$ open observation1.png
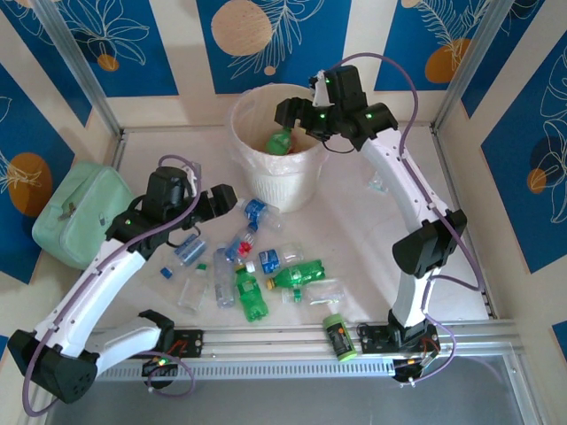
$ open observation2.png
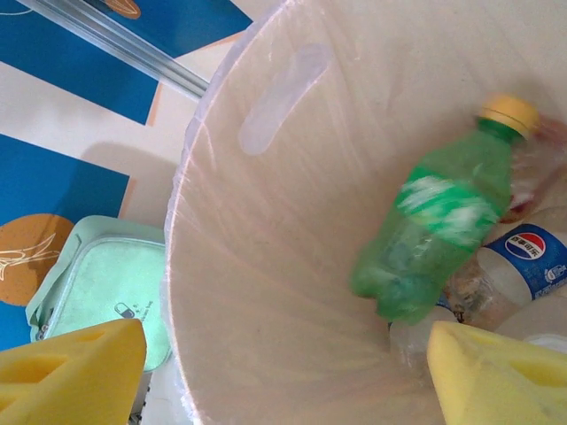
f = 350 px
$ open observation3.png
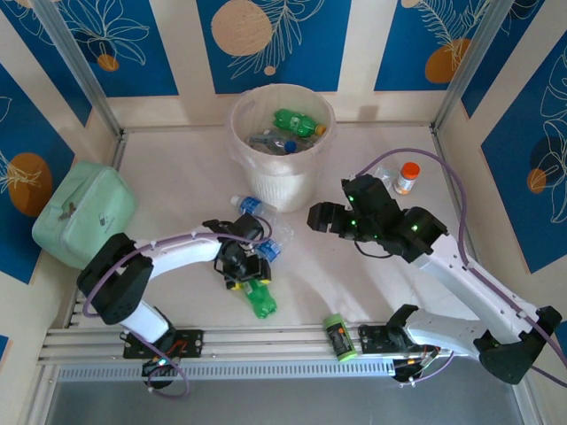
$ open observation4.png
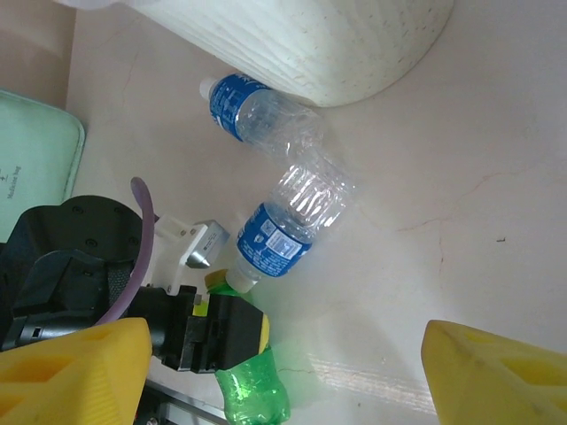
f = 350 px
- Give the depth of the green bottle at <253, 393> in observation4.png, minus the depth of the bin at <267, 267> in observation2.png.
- 0.061 metres
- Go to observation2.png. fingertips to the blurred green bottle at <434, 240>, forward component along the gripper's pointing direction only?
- 0.123 metres
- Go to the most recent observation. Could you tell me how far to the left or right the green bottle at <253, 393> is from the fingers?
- Left: 0.030 metres
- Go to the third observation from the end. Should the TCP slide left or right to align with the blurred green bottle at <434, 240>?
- Right
